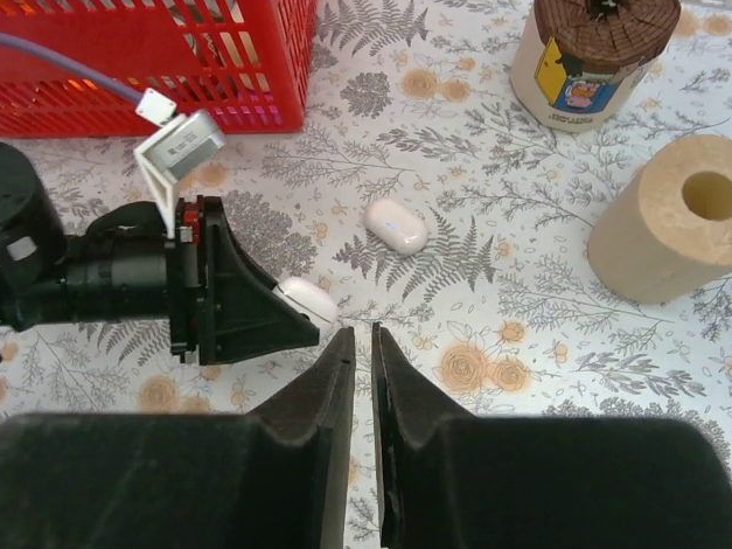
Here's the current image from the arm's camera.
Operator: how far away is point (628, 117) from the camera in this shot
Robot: 0.477 meters
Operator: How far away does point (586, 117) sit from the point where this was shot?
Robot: 0.446 meters
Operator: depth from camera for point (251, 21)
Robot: 0.343 meters
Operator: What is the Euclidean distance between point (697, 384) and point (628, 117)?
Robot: 0.274 meters
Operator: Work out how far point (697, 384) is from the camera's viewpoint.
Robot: 0.392 meters
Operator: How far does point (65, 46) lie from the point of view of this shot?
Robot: 0.376 meters
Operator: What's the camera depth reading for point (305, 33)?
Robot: 0.478 meters
